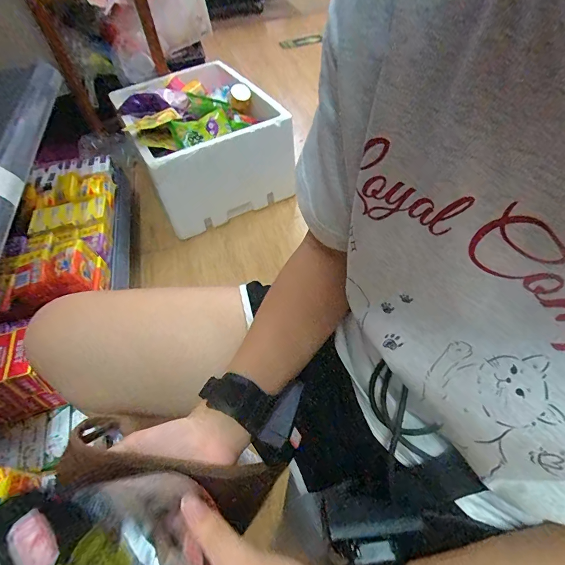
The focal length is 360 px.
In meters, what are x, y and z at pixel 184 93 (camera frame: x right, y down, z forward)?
(-0.331, -0.639, 1.214)

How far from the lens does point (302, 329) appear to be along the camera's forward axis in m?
0.370

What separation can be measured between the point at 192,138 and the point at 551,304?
103.0 cm

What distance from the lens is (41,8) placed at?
0.971 m

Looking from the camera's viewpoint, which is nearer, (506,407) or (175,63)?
(506,407)

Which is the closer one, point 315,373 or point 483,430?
point 483,430

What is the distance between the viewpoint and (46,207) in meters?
0.991

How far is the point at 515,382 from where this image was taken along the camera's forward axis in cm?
19.6

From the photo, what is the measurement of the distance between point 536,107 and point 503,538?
252mm

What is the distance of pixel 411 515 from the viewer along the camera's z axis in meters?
0.256

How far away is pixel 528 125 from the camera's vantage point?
6.29 inches

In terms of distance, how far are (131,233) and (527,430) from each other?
3.651 feet

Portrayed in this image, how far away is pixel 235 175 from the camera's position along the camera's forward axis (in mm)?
1100

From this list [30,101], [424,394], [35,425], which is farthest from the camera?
[30,101]

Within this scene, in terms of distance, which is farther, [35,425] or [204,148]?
[204,148]

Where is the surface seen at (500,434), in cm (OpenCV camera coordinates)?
(11.9, 8.3, 19.6)

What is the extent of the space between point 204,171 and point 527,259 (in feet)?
3.171

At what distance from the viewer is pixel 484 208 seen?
0.623 ft

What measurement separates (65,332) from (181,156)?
2.328 ft

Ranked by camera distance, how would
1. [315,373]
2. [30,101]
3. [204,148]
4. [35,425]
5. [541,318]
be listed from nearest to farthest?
[541,318] → [315,373] → [35,425] → [30,101] → [204,148]

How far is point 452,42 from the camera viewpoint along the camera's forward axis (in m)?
0.177

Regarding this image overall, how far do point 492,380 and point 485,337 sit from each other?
0.025 m

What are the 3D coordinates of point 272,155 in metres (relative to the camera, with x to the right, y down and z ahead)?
(-0.031, -0.400, 1.127)
